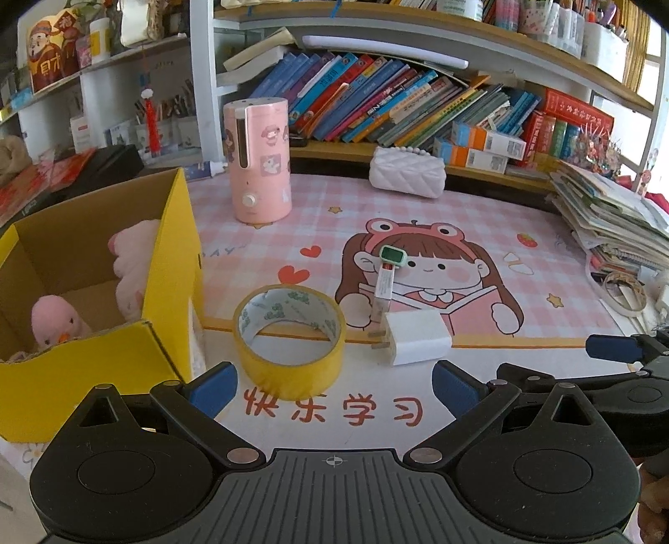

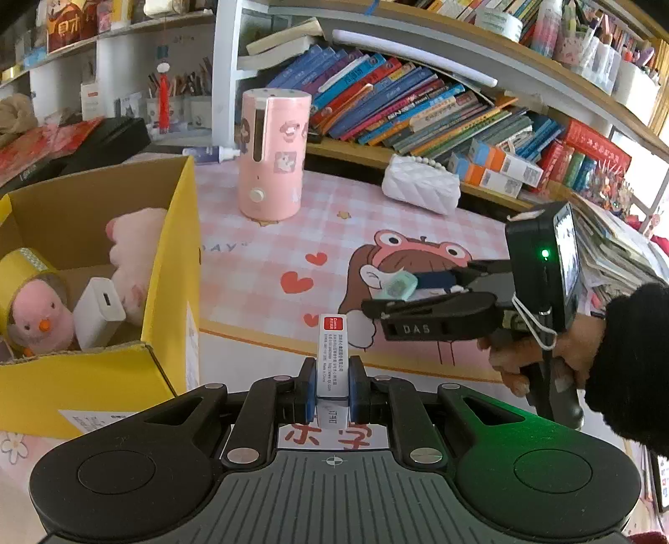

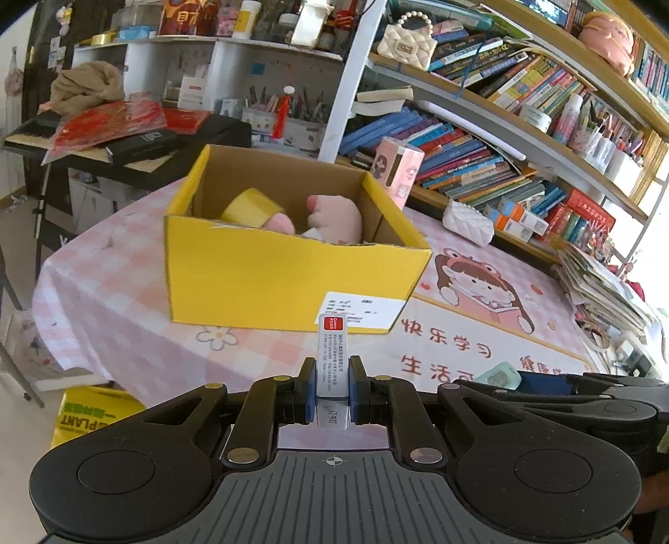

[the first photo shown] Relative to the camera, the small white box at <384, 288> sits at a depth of 276 mm.
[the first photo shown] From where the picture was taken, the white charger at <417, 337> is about 241 mm away.
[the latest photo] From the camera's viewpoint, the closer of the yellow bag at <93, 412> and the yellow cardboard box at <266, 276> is the yellow cardboard box.
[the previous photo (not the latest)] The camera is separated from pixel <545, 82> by 421 mm.
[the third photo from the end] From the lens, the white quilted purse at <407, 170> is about 452 mm away.
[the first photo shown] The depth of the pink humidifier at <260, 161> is 346 mm.
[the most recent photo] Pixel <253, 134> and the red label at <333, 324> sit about 833 mm from each other.
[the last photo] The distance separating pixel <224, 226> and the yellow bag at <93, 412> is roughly 921 mm.
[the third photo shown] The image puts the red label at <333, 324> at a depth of 147 mm.
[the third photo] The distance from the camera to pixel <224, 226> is 221 mm.
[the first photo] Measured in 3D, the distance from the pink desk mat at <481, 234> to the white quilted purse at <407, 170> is 148 mm.
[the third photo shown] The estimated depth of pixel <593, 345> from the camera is 482 mm.
